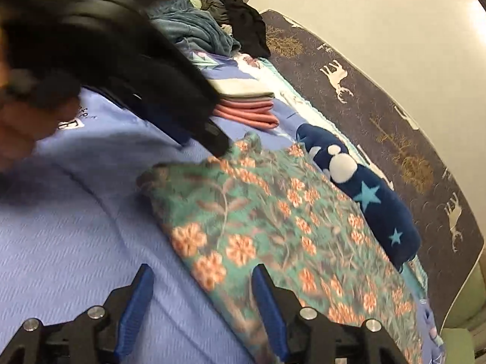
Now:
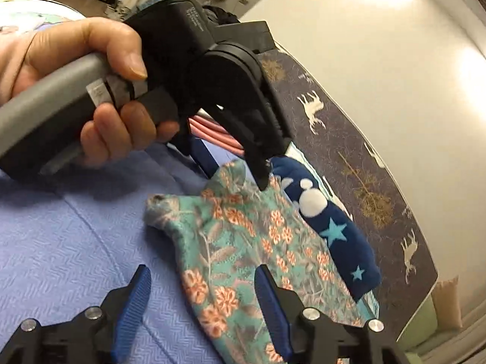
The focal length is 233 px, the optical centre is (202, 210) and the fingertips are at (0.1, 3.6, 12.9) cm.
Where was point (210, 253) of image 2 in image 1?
[227, 201]
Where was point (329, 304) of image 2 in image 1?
[365, 269]
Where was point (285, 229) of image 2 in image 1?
[306, 192]
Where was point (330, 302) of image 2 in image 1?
[367, 267]
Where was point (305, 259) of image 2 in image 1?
[328, 223]
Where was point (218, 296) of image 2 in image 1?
[232, 243]
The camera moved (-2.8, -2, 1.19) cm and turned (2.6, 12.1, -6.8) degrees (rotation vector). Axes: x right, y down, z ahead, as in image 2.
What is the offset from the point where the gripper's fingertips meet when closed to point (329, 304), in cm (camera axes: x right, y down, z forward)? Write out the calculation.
Match in image 1: (365, 269)
Lens distortion: too large to triangulate
Depth by eye ≈ 25.9 cm
Right of the camera ≈ 17.1 cm
Down from the camera ≈ 12.6 cm
Offset = (right, down, depth) − fingertips = (17.1, 12.6, 25.9) − (0.1, 3.6, 12.9) = (17.0, 9.0, 13.0) cm
Would closing now pinch that exact spot? no
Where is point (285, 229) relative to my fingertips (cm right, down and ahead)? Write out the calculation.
Match in image 1: (306, 192)
Lens distortion: too large to triangulate
Depth by eye ≈ 26.7 cm
Right of the camera ≈ 10.0 cm
Down from the camera ≈ 2.3 cm
Offset = (right, down, depth) − fingertips = (10.0, 2.3, 26.7) − (0.1, 3.6, 12.9) = (9.9, -1.3, 13.8) cm
Would closing now pinch that exact spot? no
